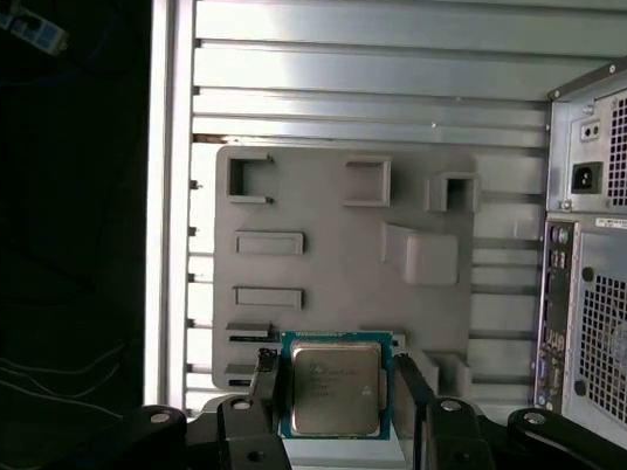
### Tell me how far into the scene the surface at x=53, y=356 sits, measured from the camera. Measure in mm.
Seen from the camera, the surface at x=53, y=356 lies at a depth of 1269 millimeters.

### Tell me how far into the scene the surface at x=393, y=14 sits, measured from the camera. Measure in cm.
The range from the camera to the surface at x=393, y=14 is 38.5 centimeters.

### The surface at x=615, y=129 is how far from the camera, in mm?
The camera sees the surface at x=615, y=129 at a depth of 318 millimeters.

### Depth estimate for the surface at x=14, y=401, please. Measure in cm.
From the viewpoint of this photo, the surface at x=14, y=401 is 128.1 centimeters away.

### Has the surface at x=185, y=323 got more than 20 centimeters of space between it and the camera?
Yes

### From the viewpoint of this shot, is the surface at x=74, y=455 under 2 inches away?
No

